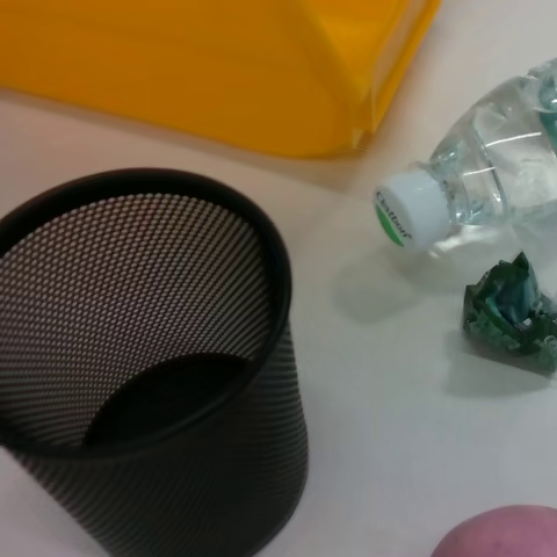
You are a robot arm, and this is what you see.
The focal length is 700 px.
<question>What displacement of the trash can at <151, 403>, in camera-frame left/right, up/down and forward/back, would make it coincide with the green plastic scrap at <508, 316>?
A) right: 0.13 m / down: 0.03 m / forward: 0.00 m
B) left: 0.13 m / up: 0.03 m / forward: 0.00 m
C) left: 0.13 m / down: 0.03 m / forward: 0.00 m
D) right: 0.13 m / up: 0.03 m / forward: 0.00 m</question>
<answer>D)</answer>
<question>So the gripper opens to 0.01 m. Is the green plastic scrap too wide for it?
A) Yes
B) No</question>
<answer>A)</answer>
